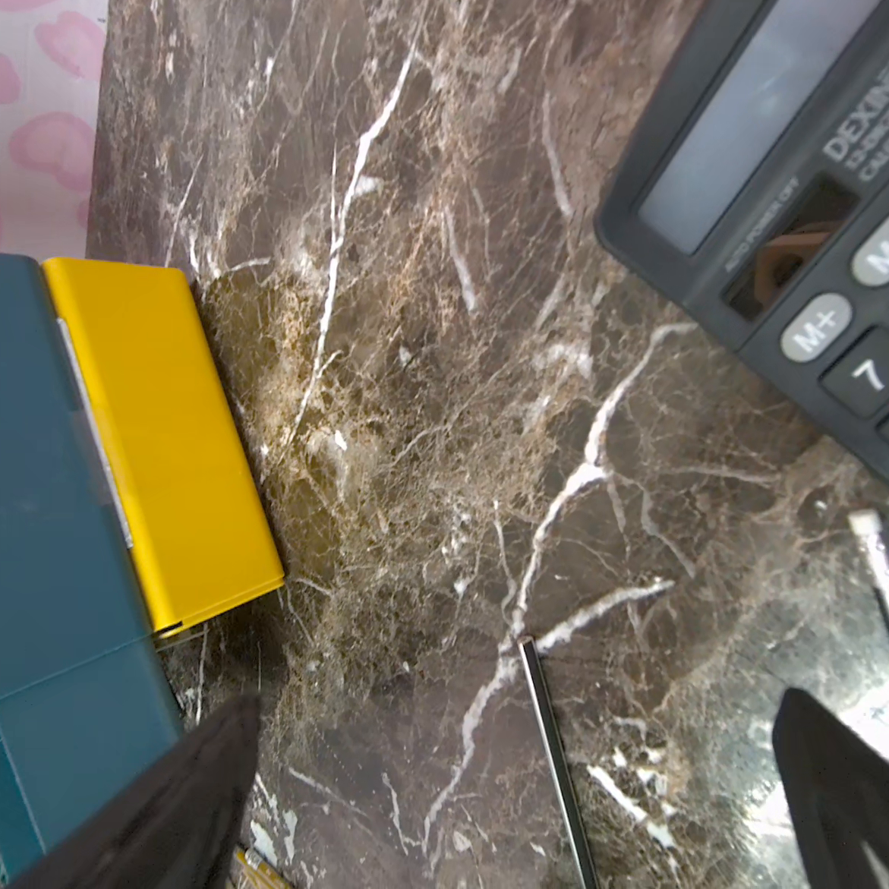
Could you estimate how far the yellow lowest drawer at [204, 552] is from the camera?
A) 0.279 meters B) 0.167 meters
A
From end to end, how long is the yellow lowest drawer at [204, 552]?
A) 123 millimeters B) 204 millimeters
B
